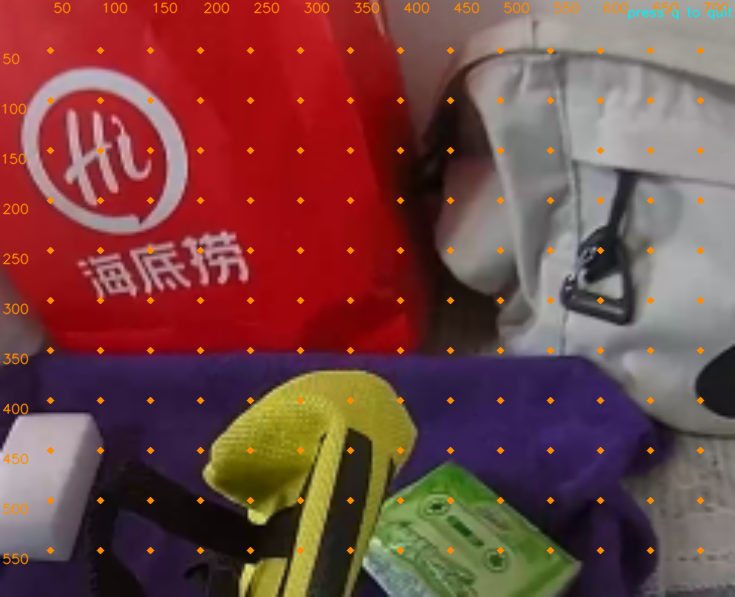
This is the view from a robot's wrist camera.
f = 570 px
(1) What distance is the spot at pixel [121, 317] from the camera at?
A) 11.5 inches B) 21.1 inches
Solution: A) 11.5 inches
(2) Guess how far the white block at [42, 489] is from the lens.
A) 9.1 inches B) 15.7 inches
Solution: A) 9.1 inches
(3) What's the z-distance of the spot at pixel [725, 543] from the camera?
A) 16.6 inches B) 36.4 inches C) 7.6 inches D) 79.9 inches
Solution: C) 7.6 inches
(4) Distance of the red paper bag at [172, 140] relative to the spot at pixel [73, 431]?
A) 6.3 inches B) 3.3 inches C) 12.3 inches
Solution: A) 6.3 inches
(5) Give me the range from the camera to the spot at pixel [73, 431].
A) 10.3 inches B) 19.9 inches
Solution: A) 10.3 inches
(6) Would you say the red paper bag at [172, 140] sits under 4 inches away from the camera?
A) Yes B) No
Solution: B) No
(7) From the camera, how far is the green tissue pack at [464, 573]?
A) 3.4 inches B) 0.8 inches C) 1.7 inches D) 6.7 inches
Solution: D) 6.7 inches
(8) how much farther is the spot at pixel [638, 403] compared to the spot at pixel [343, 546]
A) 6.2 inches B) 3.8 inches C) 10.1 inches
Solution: A) 6.2 inches
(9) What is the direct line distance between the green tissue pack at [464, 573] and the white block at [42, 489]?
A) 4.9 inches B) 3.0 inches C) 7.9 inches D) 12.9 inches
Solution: C) 7.9 inches
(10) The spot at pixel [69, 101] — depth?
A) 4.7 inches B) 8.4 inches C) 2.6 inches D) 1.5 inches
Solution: B) 8.4 inches
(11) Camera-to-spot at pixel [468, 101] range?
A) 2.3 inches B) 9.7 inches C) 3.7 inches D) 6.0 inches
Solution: B) 9.7 inches
